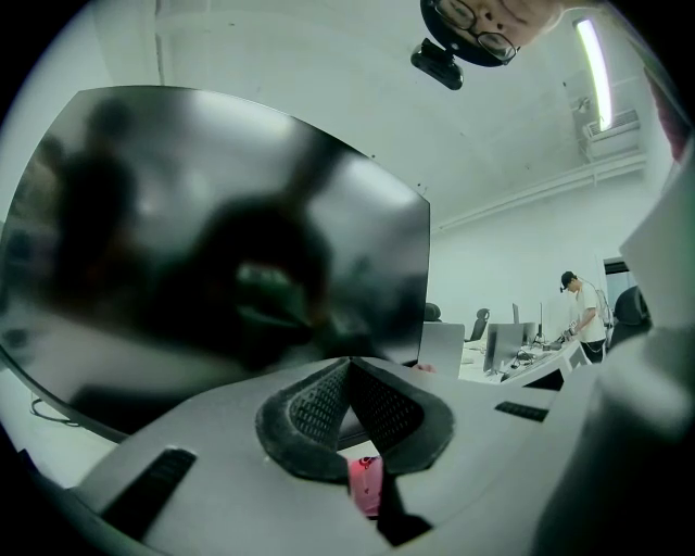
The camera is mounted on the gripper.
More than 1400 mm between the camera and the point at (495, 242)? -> Yes
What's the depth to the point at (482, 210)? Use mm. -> 2268 mm
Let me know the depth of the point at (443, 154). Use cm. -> 202.5 cm
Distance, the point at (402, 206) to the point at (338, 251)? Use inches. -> 4.9 in
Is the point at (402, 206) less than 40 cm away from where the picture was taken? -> Yes
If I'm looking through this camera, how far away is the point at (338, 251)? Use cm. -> 17.0 cm
